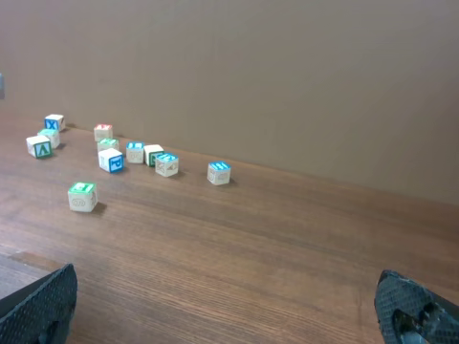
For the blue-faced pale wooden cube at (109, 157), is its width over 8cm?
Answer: no
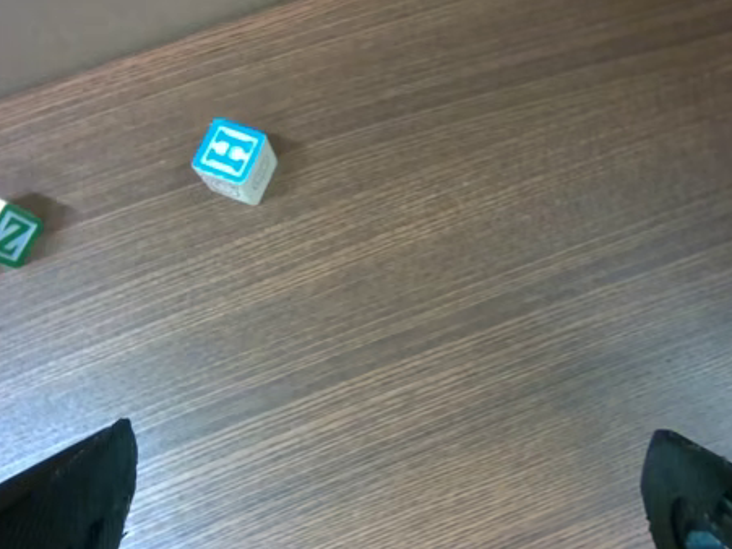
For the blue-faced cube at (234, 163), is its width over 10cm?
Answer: no
